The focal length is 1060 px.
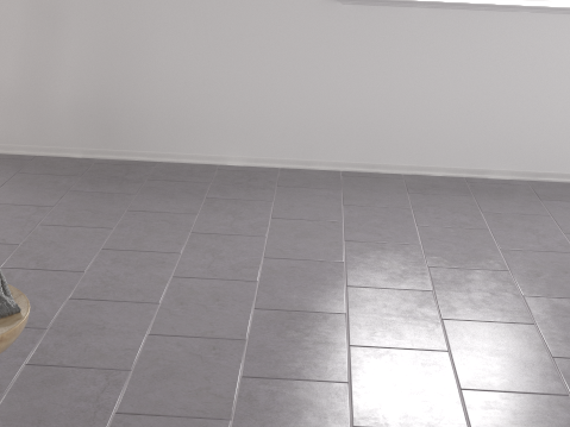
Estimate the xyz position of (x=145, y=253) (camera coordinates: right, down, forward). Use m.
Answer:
(-0.52, 0.15, 3.92)

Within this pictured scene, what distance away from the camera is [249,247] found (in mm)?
4031

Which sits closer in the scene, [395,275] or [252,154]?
[395,275]

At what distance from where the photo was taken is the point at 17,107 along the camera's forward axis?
205 inches

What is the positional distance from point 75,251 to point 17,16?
1685 mm

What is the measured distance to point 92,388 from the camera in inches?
113

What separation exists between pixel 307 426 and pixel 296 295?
2.97 ft

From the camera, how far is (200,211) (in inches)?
176

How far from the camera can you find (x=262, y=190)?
481 centimetres

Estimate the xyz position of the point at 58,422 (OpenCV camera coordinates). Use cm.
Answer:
(-57, 52, 267)

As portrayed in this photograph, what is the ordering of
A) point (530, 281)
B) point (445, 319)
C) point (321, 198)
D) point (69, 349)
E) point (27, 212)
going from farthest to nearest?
point (321, 198) → point (27, 212) → point (530, 281) → point (445, 319) → point (69, 349)

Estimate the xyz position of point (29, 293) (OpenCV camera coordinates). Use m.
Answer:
(-0.84, 0.26, 3.50)

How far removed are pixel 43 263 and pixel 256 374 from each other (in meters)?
1.14

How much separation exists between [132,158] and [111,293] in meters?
1.81

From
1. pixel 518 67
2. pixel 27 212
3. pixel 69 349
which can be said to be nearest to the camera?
pixel 69 349

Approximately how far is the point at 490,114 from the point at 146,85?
169 centimetres

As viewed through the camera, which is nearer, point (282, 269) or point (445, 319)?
point (445, 319)

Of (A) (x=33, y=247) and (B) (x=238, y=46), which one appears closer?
(A) (x=33, y=247)

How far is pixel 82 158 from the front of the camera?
5237 millimetres

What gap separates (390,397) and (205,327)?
682 millimetres

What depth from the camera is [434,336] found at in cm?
330

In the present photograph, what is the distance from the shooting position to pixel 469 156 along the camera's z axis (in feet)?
17.0

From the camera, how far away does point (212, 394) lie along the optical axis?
2.86 m
